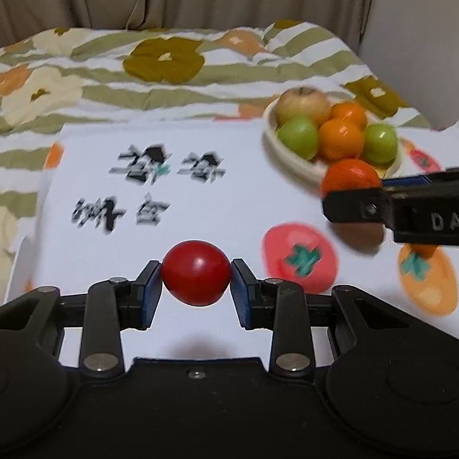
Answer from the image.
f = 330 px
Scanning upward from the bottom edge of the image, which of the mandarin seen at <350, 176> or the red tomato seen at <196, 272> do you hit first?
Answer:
the red tomato
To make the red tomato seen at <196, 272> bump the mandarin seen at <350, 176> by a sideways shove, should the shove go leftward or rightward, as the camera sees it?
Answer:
rightward
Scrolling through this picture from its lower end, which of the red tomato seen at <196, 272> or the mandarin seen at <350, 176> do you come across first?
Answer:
the red tomato
